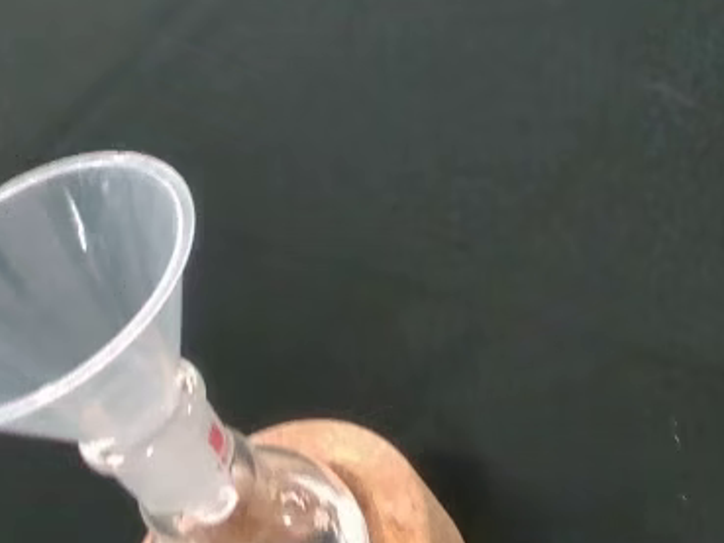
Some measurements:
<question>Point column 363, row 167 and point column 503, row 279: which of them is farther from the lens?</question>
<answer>point column 363, row 167</answer>
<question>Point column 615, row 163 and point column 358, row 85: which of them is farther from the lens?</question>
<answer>point column 358, row 85</answer>
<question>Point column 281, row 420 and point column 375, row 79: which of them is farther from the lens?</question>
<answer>point column 375, row 79</answer>
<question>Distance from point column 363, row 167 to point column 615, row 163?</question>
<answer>9.2cm</answer>
